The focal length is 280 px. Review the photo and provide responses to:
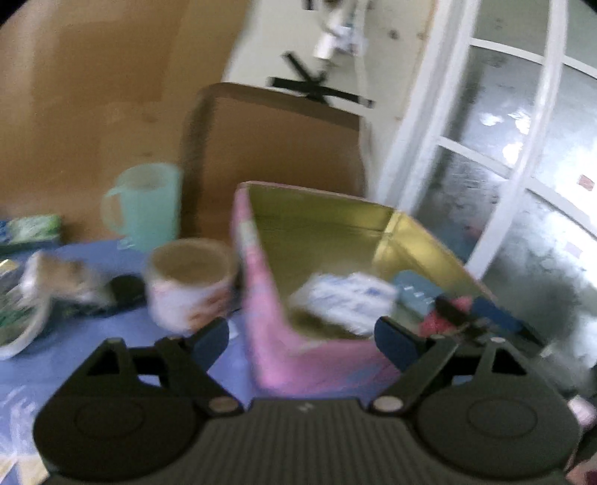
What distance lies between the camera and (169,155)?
0.360 metres

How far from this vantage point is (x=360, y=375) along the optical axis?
0.687 ft

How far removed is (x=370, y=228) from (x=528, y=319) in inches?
14.06

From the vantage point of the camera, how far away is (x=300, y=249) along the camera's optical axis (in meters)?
0.406

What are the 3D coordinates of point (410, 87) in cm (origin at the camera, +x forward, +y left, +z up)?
(51.6, -23.9, 38.3)

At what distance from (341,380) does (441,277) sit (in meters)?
0.270

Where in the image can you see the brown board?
(276,157)

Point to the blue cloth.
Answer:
[112, 331]

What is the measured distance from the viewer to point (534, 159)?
33.6 centimetres

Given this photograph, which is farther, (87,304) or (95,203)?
(95,203)

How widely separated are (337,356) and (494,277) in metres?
0.430

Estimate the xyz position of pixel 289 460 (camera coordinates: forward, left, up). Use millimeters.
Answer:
(39, 3, -36)

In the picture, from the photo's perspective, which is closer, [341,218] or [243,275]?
[243,275]

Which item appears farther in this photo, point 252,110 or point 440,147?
point 440,147

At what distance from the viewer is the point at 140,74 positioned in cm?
26.5

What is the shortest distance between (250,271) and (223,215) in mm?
216

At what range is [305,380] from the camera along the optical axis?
193 mm

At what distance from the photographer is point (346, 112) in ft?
1.508

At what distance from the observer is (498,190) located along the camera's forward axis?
0.437 m
